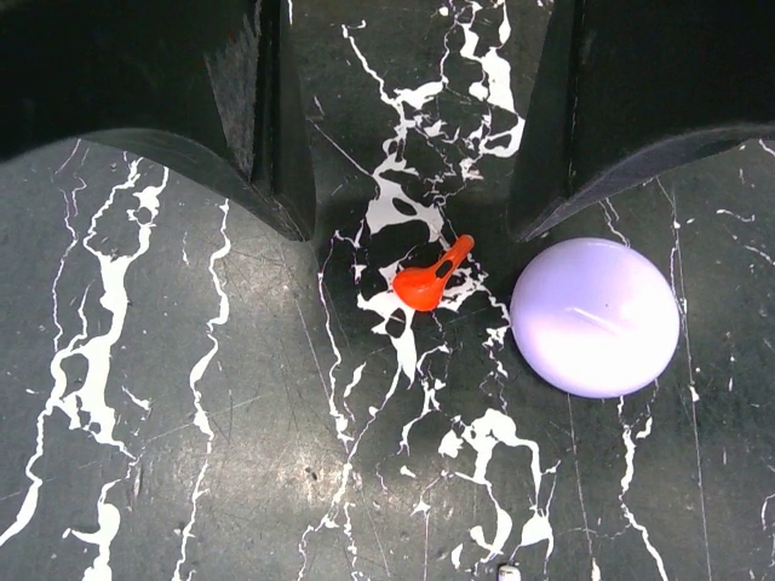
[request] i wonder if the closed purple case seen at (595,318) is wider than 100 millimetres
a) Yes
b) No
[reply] b
